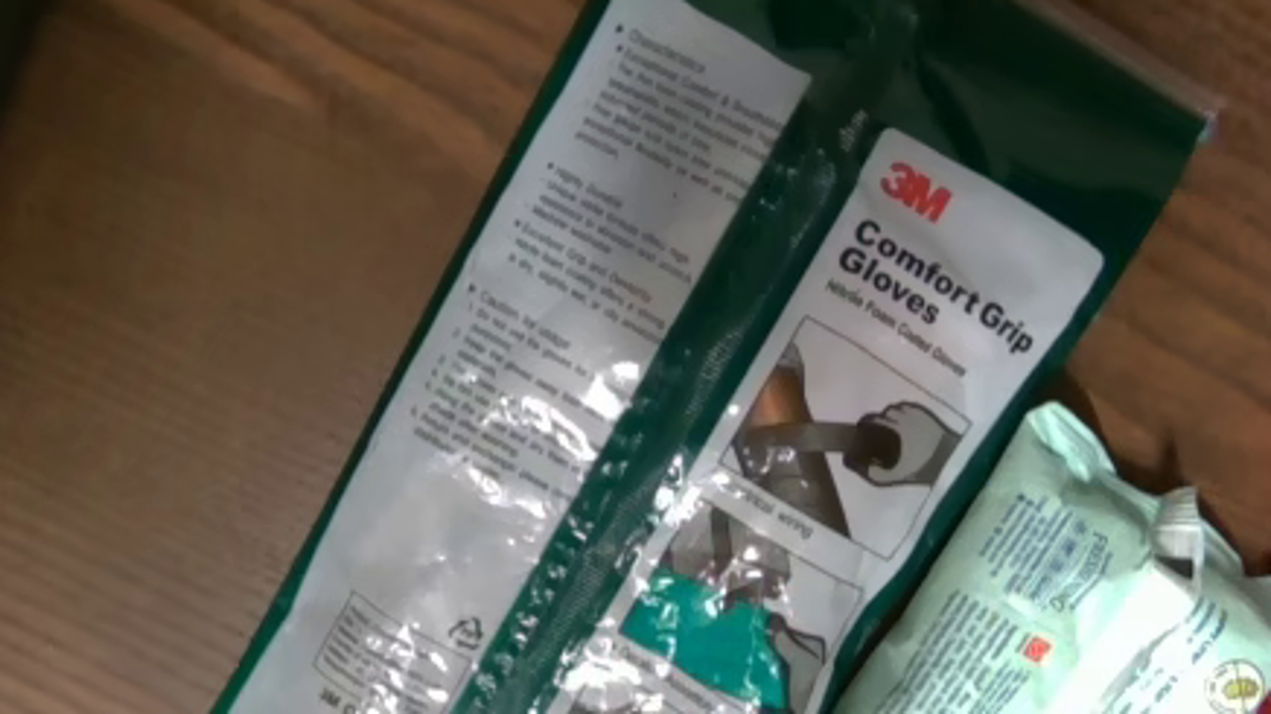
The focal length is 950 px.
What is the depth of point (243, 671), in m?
0.239
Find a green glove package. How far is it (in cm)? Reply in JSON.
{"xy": [829, 193], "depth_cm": 21.1}
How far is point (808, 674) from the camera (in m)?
0.224
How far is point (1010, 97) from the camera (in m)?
0.215
